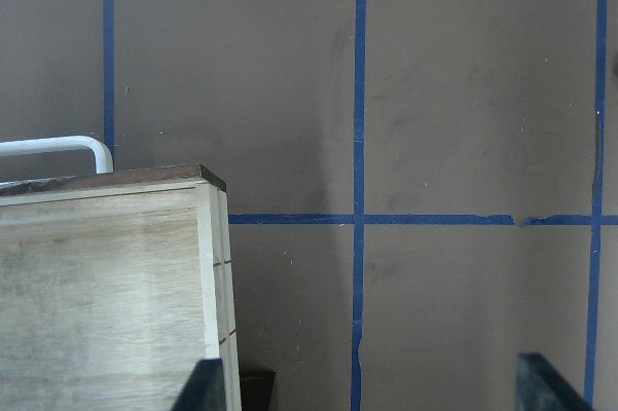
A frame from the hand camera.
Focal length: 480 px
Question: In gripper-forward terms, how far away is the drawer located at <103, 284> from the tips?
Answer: 20.0 centimeters more.

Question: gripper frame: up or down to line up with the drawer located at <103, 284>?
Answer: Move the gripper down.

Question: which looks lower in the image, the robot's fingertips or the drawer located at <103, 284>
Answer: The robot's fingertips are lower in the image.

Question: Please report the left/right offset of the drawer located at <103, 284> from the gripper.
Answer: Should be 18.6 centimeters to the left.

